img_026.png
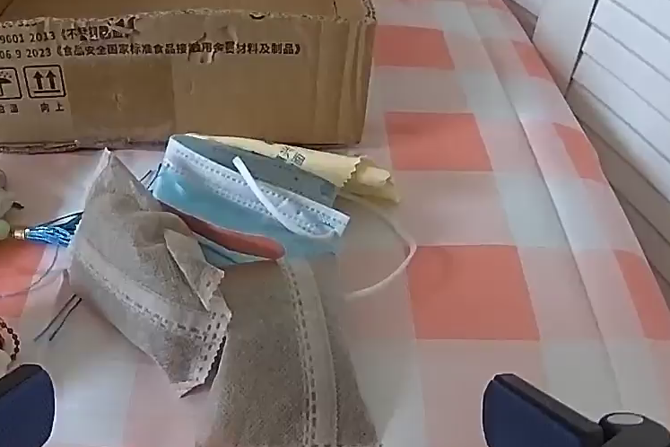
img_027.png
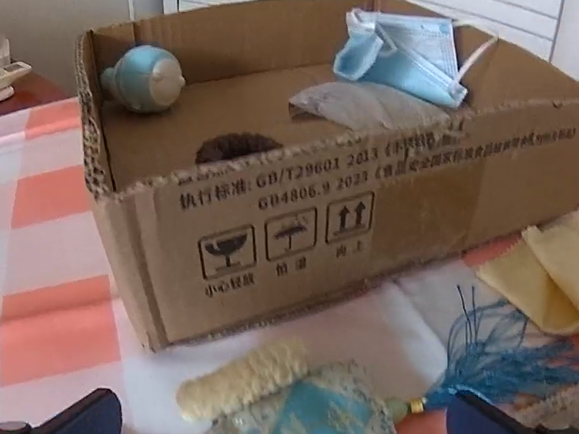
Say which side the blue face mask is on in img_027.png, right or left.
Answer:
Right
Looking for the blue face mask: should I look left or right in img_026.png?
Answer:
Left
